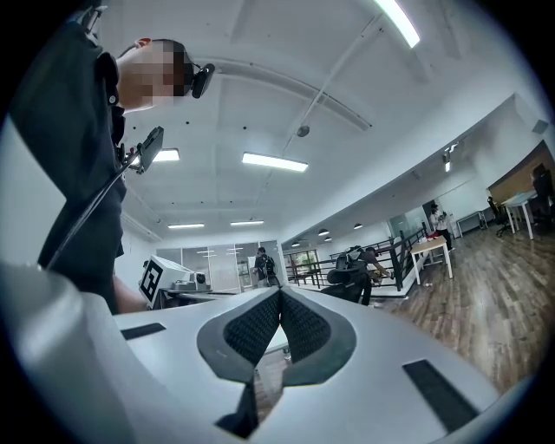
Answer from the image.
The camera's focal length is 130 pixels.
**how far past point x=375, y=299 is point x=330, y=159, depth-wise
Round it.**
1.2 metres more distance.

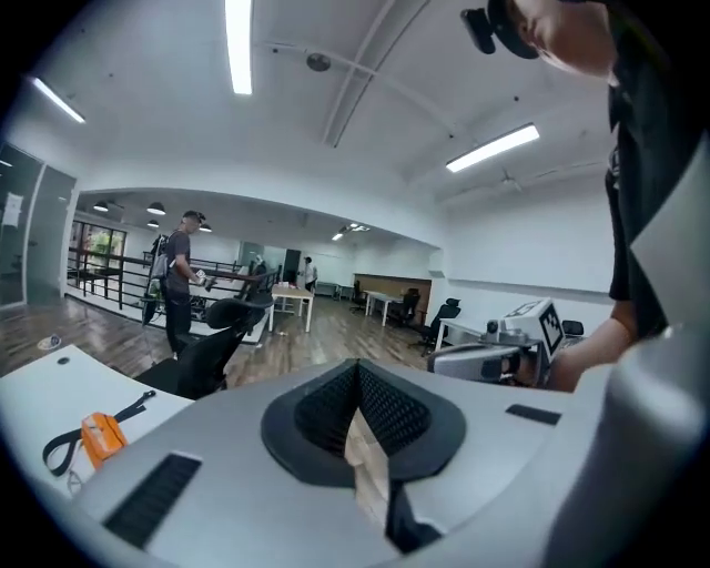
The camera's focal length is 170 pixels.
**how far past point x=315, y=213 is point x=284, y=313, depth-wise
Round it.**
1.8 metres more distance.

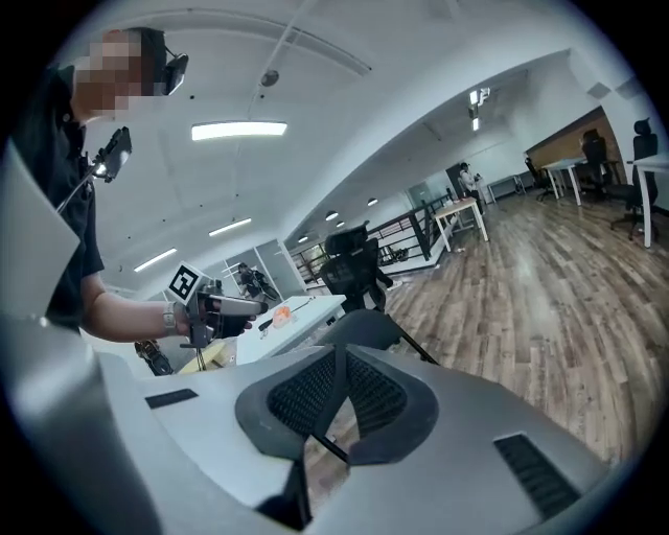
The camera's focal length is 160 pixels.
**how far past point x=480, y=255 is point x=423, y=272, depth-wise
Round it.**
0.6 metres more distance.

